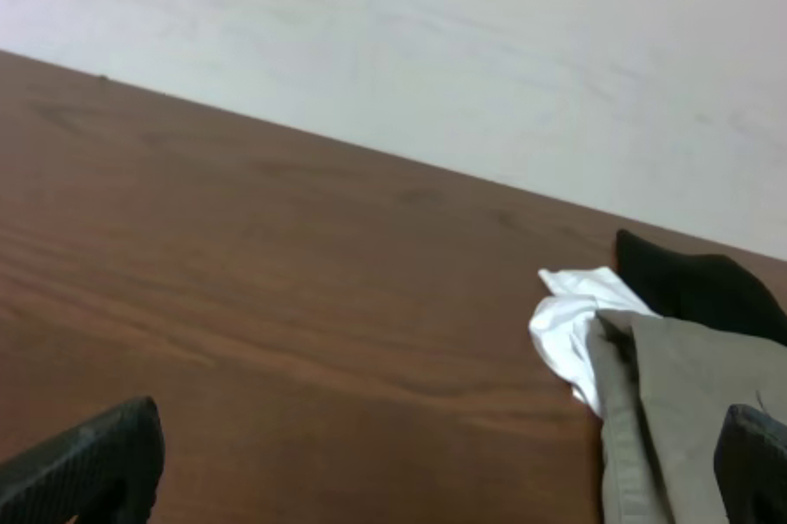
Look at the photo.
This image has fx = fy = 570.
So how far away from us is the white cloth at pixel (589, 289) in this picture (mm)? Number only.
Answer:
467
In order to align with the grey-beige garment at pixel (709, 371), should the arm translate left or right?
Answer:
right
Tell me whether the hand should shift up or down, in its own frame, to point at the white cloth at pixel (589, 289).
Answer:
down
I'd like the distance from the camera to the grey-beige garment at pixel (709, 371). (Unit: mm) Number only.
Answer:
329
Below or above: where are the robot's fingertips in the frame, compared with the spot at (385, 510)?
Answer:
above
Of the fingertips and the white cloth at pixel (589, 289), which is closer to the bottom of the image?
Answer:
the fingertips
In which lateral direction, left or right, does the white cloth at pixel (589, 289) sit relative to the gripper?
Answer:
right
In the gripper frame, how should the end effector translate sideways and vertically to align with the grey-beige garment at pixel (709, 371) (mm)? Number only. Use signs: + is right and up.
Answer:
[157, -135]
